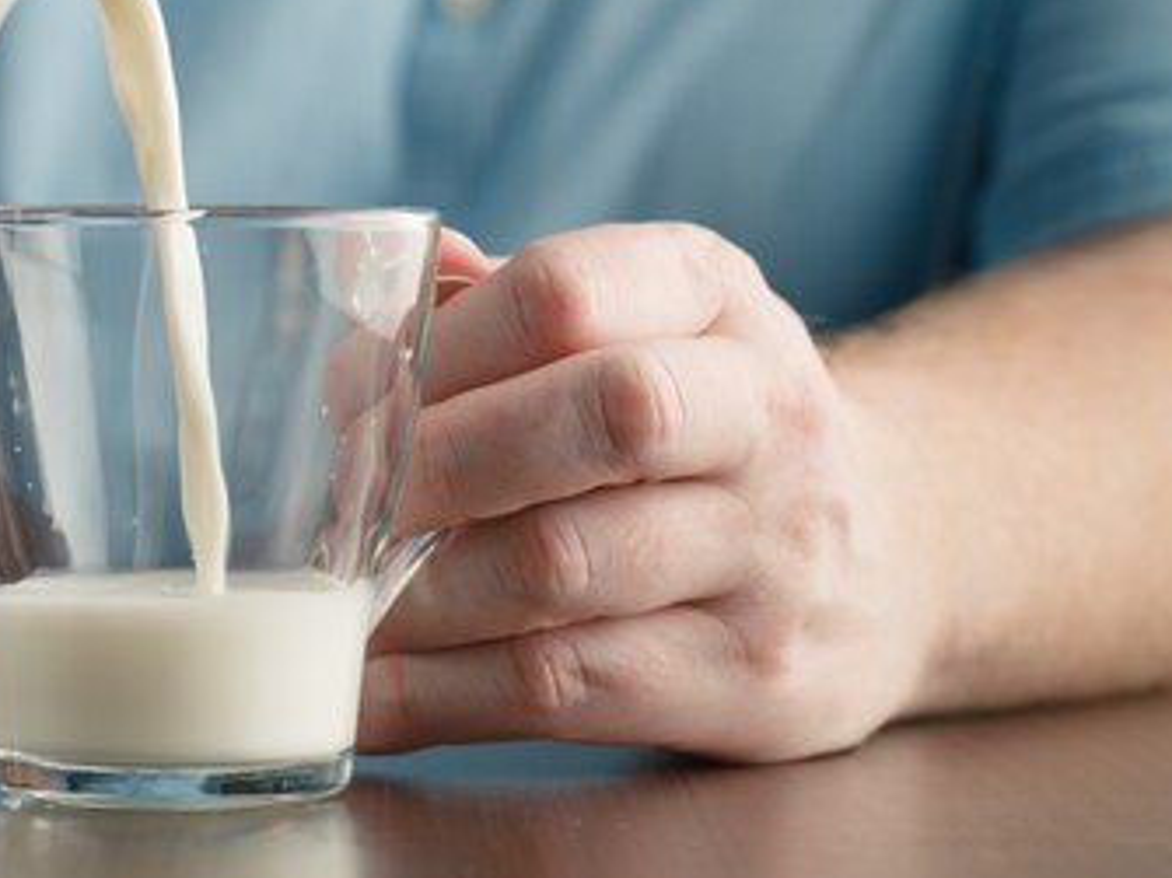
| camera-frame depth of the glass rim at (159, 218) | 82 centimeters |
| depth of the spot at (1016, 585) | 98 centimeters |
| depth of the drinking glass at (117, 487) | 83 centimeters |
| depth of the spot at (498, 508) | 88 centimeters |
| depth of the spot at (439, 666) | 90 centimeters |
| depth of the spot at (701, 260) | 90 centimeters |
